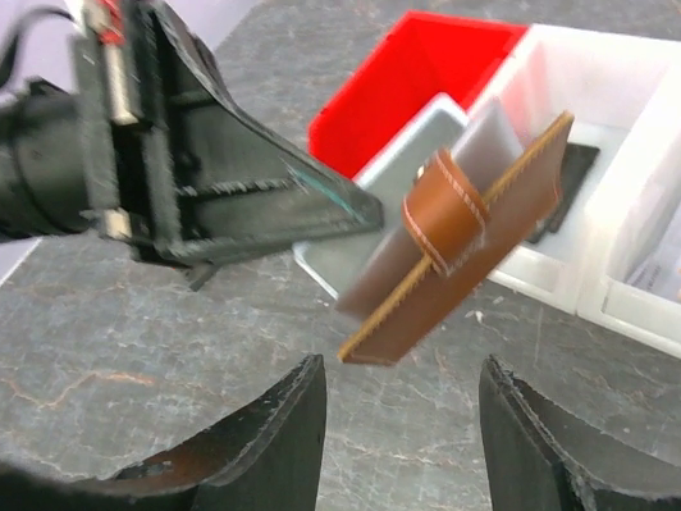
Question: Does the brown leather at x=446, y=214 have a width larger than 0.5 inches? True or false?
Answer: true

Question: Considering only horizontal position, should the brown leather at x=446, y=214 be moved right or left to be centred in the frame?
Answer: left

Question: From the brown leather at x=446, y=214, in which camera directions and by how much does the brown cover at x=439, y=255 lie? Left/right, up/down, forward/back please. Give it in inches.
Answer: left: 0.1 inches; down: 0.5 inches; forward: 0.2 inches

